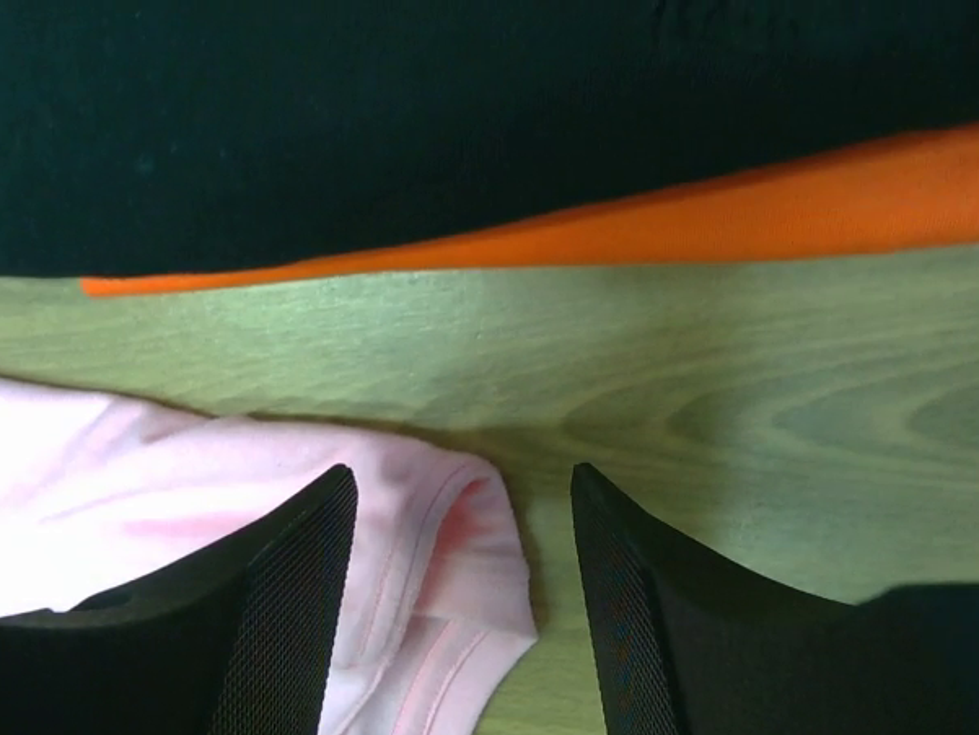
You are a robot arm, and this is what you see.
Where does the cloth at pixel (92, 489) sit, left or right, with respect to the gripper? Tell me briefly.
Looks like left.
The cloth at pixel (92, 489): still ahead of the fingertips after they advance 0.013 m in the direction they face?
yes
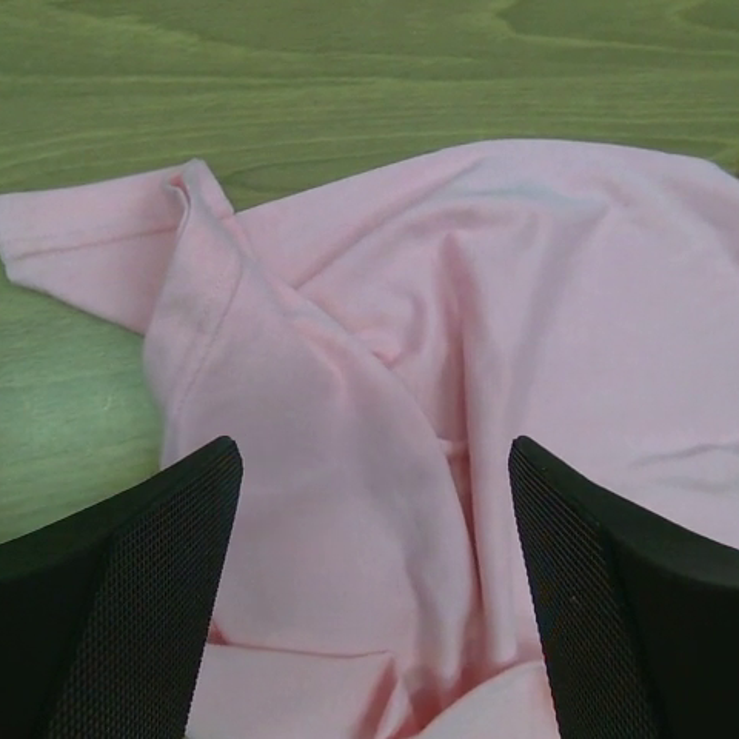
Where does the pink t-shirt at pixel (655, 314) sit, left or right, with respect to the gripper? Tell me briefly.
Looks like right.
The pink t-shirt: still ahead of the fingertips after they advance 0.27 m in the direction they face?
no
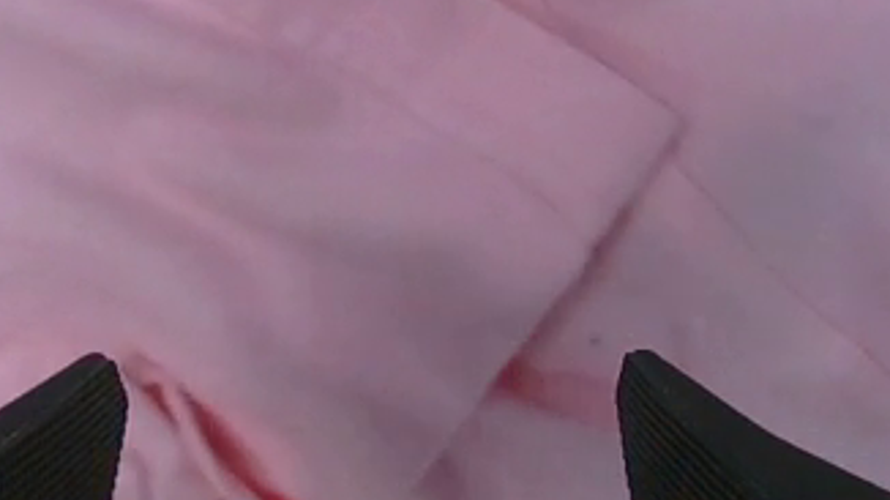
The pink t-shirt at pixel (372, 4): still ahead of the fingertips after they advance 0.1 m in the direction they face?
no
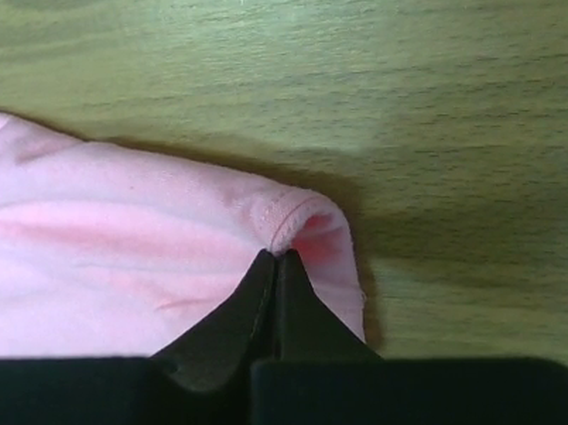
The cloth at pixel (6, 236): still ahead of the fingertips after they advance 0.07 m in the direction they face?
no
